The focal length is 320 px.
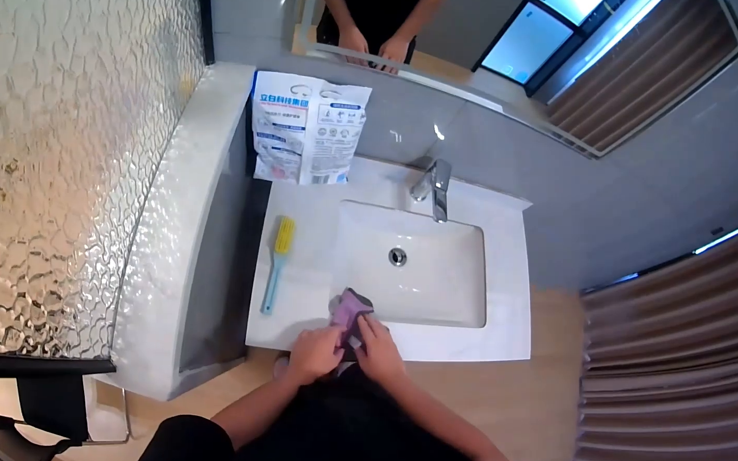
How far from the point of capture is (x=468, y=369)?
1.53 metres

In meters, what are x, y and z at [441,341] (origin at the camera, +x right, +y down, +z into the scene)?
(0.197, 0.296, 0.808)

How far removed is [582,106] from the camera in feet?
6.74

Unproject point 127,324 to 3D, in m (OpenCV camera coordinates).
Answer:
(-0.323, 0.122, 0.324)

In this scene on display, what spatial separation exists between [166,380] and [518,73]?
3.30 m

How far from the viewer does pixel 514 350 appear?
0.80 metres

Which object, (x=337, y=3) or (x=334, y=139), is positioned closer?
(x=334, y=139)

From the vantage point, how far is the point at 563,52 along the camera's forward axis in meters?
2.06

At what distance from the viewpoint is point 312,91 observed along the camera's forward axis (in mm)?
593

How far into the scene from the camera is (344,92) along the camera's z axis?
0.61 meters

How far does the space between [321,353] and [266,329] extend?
14.9 centimetres

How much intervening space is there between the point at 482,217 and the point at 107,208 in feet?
3.06

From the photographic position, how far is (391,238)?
962mm

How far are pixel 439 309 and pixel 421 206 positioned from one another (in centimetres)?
29.3

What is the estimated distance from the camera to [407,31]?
3.094 feet

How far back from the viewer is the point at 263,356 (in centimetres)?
133.9

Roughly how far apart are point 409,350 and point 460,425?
399 mm

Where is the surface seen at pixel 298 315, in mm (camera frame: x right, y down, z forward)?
(-157, 188, 684)

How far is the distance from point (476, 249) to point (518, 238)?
0.529 ft
